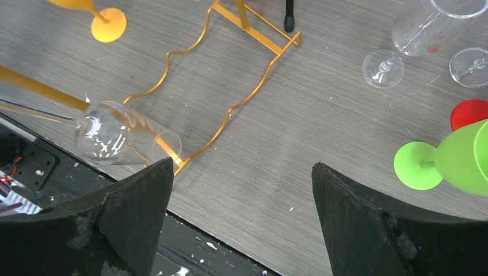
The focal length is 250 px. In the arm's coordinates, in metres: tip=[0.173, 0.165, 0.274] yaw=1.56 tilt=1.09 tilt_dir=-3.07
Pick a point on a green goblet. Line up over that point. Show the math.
Green goblet: at (454, 162)
Where the gripper would land: (266, 181)
Error right in the image ≈ 0.204 m
Error up in the image ≈ 0.015 m
Image right, in the arm's axes = (cos(yaw), sin(yaw)) = (cos(1.56), sin(1.56)) = (0.011, 1.000)
Image up, in the arm's axes = (-sin(yaw), cos(yaw)) = (-1.000, 0.011)
Move = error right · image right + error up · image up = 0.204 · (0.011, 1.000) + 0.015 · (-1.000, 0.011) = (-0.013, 0.204) m
New position = tip + move = (0.173, 0.165) + (-0.013, 0.204) = (0.160, 0.369) m
Distance to move = √((-0.013)² + 0.204²) = 0.204 m
Lined up before the move (within 0.02 m)? 0.204 ≥ 0.02, so no
